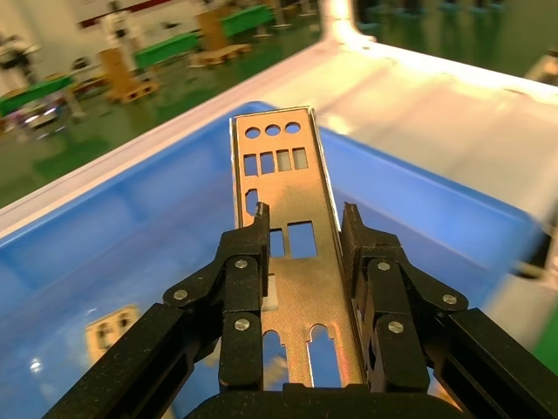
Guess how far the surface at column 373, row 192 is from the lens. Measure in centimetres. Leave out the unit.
41.7

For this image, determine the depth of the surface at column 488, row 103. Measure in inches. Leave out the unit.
21.3

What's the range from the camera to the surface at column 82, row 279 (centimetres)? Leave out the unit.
42.7

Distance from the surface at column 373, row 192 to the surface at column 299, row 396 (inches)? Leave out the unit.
14.3

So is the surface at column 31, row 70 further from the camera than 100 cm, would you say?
yes

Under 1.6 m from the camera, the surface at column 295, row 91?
yes

